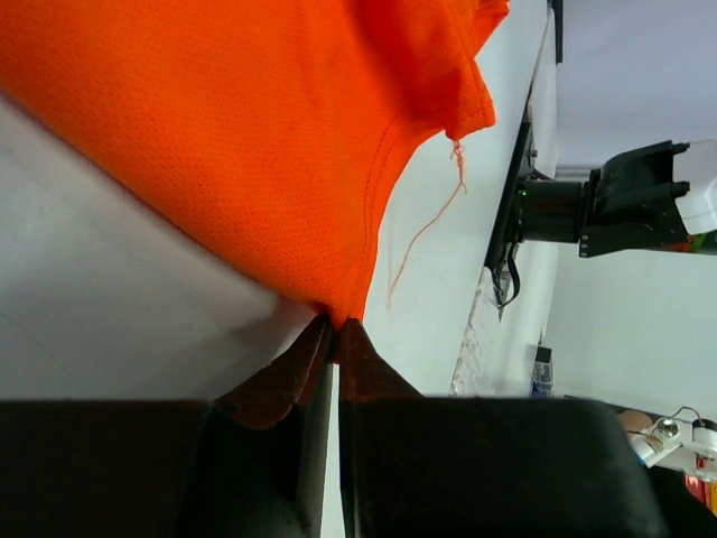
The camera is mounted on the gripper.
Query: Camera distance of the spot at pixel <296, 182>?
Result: I'd estimate 13 centimeters.
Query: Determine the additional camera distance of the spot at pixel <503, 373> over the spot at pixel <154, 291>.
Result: It's 44 centimeters farther away.
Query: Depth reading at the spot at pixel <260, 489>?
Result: Somewhere near 5 centimeters.
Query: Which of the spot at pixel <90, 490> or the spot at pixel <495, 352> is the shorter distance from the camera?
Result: That's the spot at pixel <90, 490>.
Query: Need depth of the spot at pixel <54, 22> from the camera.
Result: Roughly 7 centimeters from the viewpoint.
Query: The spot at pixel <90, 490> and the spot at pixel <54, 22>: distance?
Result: Estimated: 8 centimeters.
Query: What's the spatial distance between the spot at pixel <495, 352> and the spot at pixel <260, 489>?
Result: It's about 46 centimeters.
